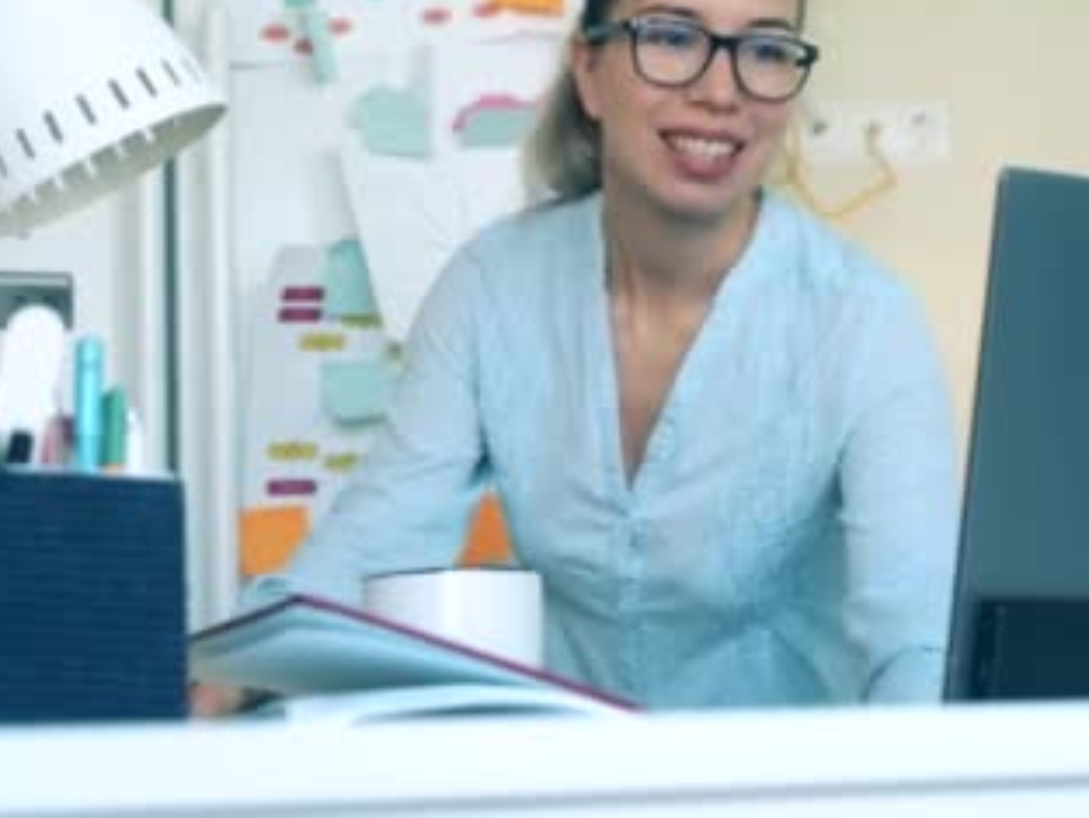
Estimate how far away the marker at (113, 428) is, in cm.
90.0
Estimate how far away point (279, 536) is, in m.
2.955
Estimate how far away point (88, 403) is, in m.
0.892
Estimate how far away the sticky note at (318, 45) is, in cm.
308.0
